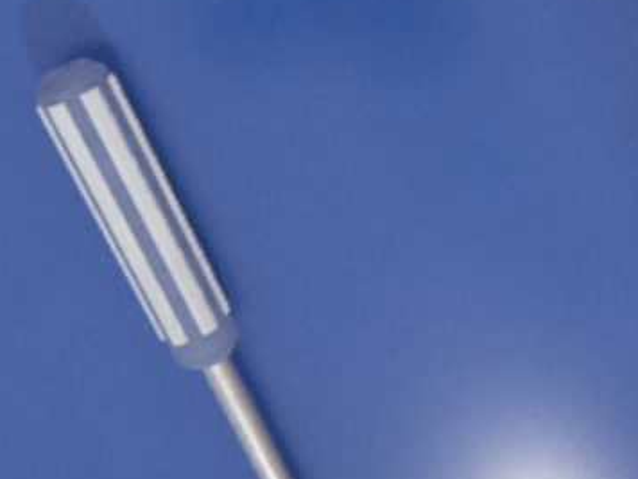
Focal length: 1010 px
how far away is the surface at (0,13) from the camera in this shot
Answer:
The depth is 8.7 in.
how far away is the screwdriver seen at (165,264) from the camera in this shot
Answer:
The depth is 9.0 in.
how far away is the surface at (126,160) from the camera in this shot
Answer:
The depth is 8.6 in.
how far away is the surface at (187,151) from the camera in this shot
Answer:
The depth is 9.2 in.
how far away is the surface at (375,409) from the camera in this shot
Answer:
The depth is 10.4 in.
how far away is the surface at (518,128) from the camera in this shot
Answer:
The depth is 9.1 in.
